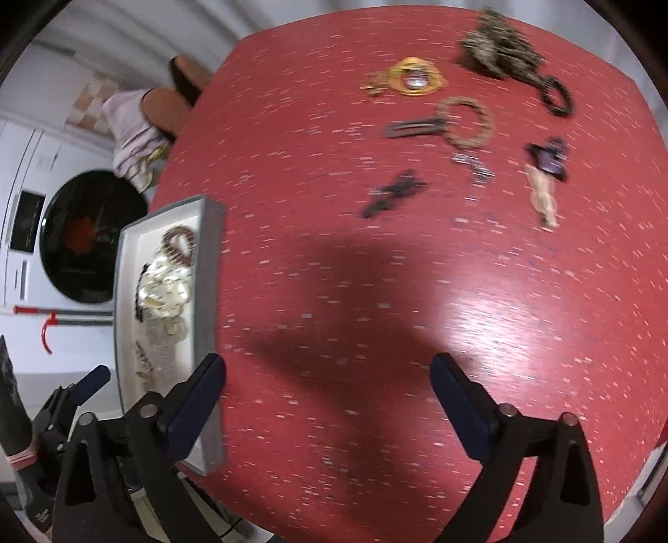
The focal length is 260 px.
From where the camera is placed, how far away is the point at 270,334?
0.711 feet

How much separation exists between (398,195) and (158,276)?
0.857 feet

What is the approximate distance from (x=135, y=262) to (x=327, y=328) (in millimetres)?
331

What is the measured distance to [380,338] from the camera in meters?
0.182

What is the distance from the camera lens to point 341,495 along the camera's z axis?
0.177 meters

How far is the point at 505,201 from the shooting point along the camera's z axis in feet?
0.501

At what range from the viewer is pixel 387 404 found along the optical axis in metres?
0.174

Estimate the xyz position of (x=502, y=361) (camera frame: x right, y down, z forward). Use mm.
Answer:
(123, 53, 146)

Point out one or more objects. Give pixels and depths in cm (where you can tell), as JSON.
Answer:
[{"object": "gold brooch", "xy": [411, 82], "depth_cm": 18.1}, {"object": "small black clip", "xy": [395, 192], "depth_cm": 18.5}, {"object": "flat metal hair clip", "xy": [411, 128], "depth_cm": 18.4}, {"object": "beaded ring bracelet", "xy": [468, 123]}]

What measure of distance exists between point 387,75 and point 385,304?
231 mm

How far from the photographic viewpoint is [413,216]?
0.180 m

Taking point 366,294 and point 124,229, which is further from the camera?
point 124,229

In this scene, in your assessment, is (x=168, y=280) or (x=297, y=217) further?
(x=168, y=280)

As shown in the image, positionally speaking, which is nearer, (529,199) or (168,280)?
(529,199)

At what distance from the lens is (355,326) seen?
0.189 m

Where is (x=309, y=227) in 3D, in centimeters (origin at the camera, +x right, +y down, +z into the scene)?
(-1.4, -4.9, 21.2)

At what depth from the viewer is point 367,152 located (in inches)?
7.81

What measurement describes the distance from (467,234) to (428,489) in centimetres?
20.5
